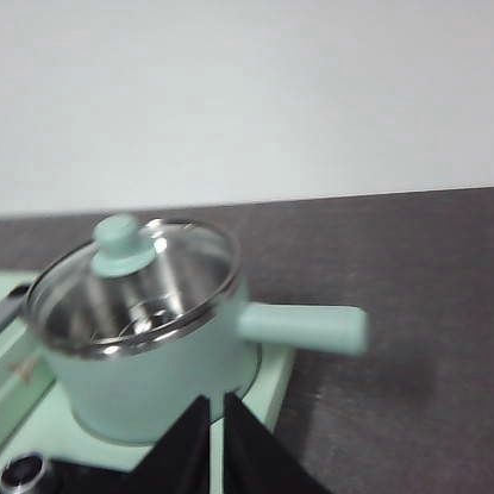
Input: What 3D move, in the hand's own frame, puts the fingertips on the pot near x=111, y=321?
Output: 3.1 in to the left, 4.1 in down, 10.6 in forward.
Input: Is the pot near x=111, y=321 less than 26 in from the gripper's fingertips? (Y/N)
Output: Y.
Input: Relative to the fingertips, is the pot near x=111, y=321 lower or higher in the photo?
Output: Higher.
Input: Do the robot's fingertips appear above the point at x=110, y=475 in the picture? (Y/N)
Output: Y.
